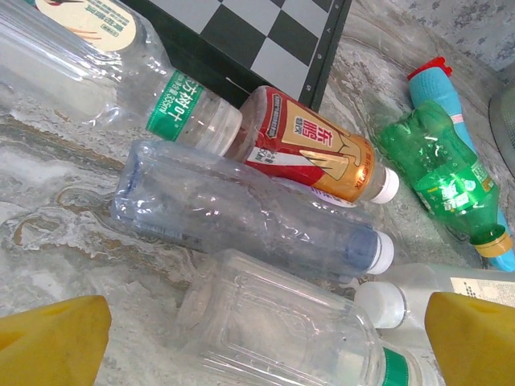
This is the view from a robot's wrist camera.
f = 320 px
### Suppose the red cap seen at (437, 59) moved straight down the image without any sideways drift. Would it end up in the left half of the frame? Return JSON.
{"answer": "no"}

### After the wrist spins the camera 180 degrees about its viewing axis, where does the red cap seen at (437, 59) appear, left or right? Return JSON.
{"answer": "left"}

